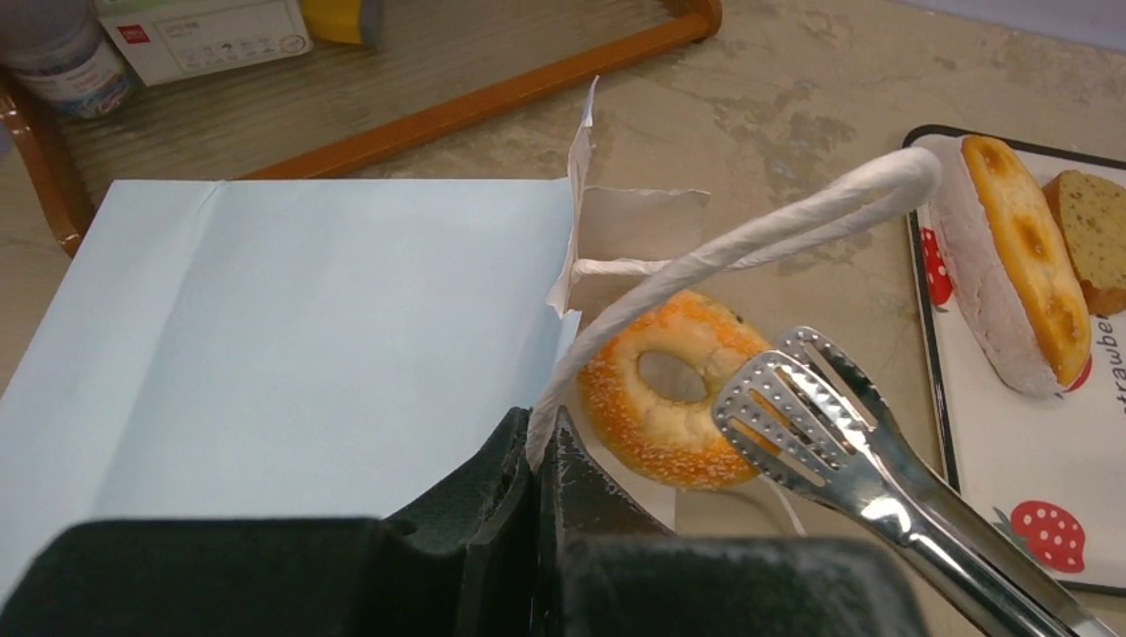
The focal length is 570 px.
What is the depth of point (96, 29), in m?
0.34
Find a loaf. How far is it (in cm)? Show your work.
Position in the image: (1019, 292)
Edge pixels: (962, 138), (1054, 393)
Span in the image = sqrt((1054 - 962)**2 + (393 - 138)**2) = 271 px
Actual span ~ 19.8 cm
Distance from the camera = focal length * actual span / span in the image = 570 * 19.8 / 271 = 41.6 cm
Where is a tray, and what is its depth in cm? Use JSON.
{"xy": [1033, 463], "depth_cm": 38.0}
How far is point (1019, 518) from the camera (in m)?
0.36
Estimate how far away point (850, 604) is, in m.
0.03
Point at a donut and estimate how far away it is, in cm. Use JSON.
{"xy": [659, 431], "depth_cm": 24.6}
